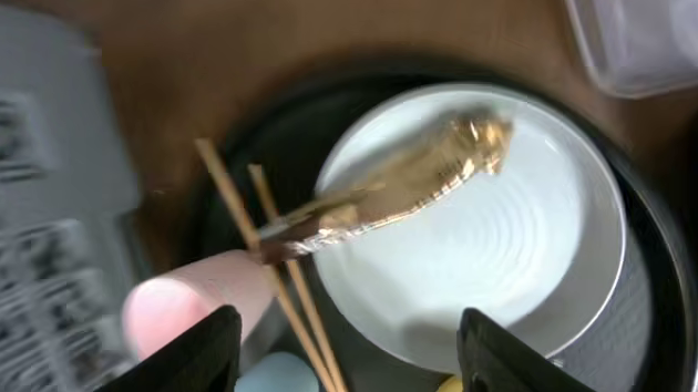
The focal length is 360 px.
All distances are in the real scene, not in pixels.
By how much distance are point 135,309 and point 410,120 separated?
223mm

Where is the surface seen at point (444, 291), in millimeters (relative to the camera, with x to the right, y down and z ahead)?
(70, 69, 261)

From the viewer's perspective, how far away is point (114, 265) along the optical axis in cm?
28.9

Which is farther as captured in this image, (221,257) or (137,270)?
(137,270)

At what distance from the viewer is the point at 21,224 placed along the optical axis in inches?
9.42

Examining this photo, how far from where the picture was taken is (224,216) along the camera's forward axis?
30.5 cm

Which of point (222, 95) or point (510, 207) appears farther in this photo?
point (222, 95)

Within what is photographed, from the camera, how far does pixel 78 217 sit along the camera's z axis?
10.67 inches

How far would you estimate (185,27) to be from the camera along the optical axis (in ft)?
0.951

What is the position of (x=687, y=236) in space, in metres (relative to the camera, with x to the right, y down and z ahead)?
(0.194, 0.023, 0.205)

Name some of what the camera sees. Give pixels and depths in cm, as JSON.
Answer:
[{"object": "wrapper", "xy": [406, 184], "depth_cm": 23.9}, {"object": "plate", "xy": [483, 262], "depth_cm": 24.9}]

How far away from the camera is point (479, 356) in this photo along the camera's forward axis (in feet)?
0.261

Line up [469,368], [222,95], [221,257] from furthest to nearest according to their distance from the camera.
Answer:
[222,95]
[221,257]
[469,368]

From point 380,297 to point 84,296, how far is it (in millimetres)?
224

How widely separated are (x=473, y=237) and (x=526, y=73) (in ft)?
0.363

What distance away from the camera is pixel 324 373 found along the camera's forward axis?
295 mm

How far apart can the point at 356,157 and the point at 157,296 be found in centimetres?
16.2

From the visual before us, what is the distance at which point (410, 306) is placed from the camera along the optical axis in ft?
0.886
